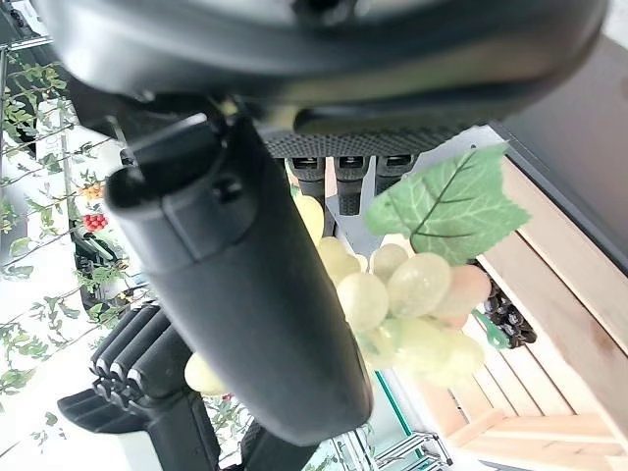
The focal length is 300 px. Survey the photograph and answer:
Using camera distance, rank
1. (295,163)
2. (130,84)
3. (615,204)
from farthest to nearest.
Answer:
(615,204) → (295,163) → (130,84)

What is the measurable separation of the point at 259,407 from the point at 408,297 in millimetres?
76

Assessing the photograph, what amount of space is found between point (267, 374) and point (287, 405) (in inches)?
0.57

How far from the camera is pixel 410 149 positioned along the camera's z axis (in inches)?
3.37

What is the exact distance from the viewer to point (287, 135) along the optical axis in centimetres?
7.5

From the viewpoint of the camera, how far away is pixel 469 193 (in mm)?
162

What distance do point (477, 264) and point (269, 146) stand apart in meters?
0.354

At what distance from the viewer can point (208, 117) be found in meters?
0.056

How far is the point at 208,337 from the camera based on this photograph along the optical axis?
0.065 meters

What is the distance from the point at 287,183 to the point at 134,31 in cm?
3.5

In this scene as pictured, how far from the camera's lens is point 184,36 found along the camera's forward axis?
0.044 m

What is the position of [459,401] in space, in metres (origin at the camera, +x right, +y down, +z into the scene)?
(0.295, 0.319, 0.596)

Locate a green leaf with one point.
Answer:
[445,211]

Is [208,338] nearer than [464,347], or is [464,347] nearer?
[208,338]

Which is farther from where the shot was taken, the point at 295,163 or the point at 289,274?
the point at 295,163

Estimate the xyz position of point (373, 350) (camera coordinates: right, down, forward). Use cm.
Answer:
(2.5, 4.4, 12.1)

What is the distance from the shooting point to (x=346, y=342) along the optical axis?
8.8 cm

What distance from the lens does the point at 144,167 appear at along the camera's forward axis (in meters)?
0.055
